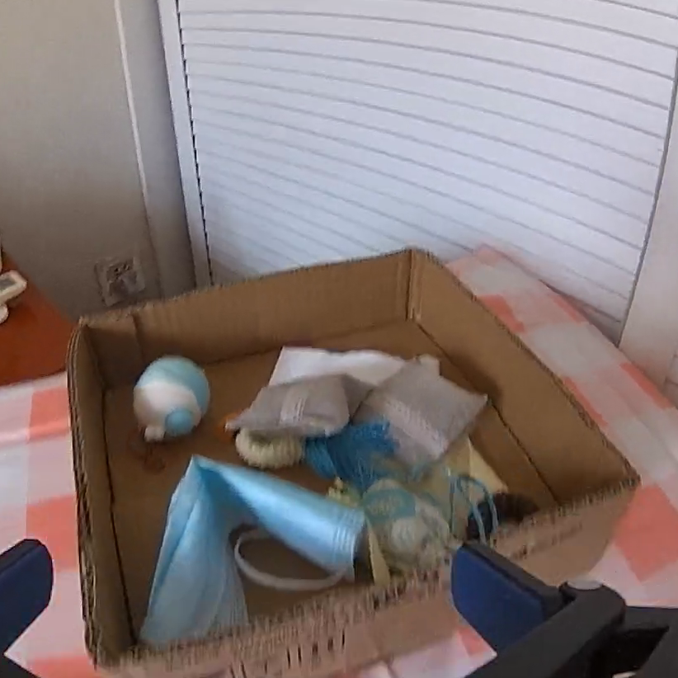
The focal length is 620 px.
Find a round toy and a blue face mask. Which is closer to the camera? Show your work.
Round toy: at (169, 399), depth: about 34.8 cm
Blue face mask: at (197, 596), depth: about 25.1 cm
Depths: 25.1 < 34.8
Answer: blue face mask
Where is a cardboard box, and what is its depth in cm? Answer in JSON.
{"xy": [403, 302], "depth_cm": 44.6}
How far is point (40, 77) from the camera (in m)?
0.761
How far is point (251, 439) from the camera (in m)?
0.345
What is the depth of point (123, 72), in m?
0.831
